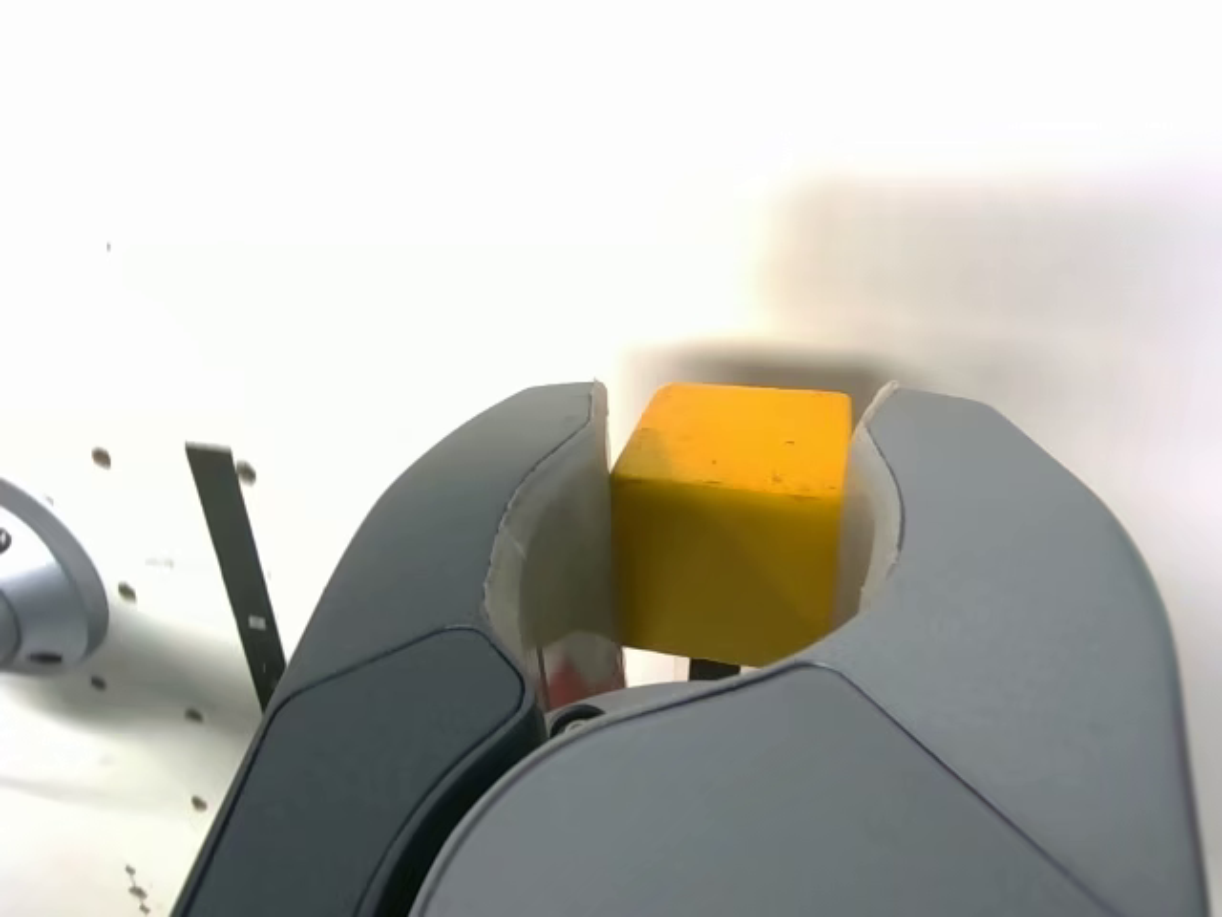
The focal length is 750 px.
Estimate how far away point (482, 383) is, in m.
0.235
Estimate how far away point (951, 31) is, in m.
0.168
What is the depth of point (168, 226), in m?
0.236
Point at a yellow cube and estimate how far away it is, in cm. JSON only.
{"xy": [732, 516], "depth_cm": 12.1}
